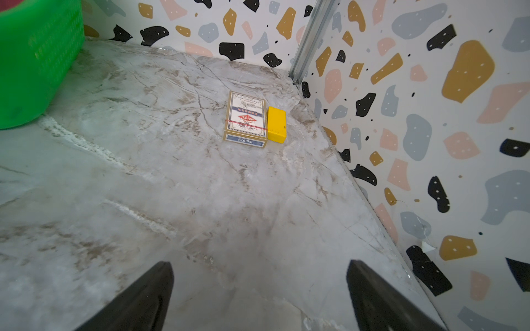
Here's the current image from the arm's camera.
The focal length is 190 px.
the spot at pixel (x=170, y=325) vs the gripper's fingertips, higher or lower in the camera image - lower
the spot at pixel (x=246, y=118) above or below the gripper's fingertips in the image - above
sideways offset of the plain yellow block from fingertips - 2 cm to the right
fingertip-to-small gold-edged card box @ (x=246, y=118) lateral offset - 2 cm to the left
